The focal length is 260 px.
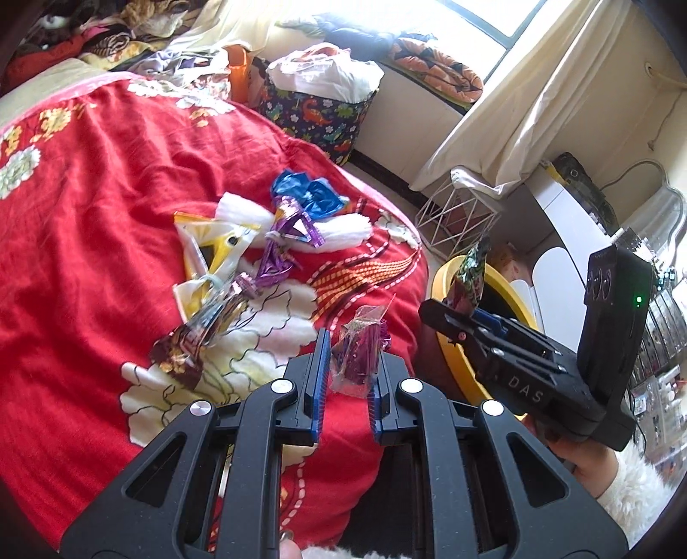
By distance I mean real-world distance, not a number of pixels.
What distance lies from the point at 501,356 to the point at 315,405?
0.305 feet

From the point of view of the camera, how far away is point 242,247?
19.2 centimetres

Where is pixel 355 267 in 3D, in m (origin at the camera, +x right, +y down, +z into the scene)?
(0.013, -0.007, 0.280)

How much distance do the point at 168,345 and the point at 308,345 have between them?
10.3 cm

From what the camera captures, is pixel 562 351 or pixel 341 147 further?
pixel 341 147

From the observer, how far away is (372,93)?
100.7 centimetres

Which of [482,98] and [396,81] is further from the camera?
[396,81]

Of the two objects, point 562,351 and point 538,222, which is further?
point 538,222

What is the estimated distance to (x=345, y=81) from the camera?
0.86 meters

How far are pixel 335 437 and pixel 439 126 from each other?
4.870 feet

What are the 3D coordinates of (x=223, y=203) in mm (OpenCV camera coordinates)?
(-100, -59, 200)

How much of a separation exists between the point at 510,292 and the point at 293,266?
1.263 feet

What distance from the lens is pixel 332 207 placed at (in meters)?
0.26

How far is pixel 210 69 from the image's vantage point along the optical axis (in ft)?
2.80

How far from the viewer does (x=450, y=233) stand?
139.6cm

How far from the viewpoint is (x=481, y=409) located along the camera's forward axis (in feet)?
0.21

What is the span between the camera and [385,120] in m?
1.28
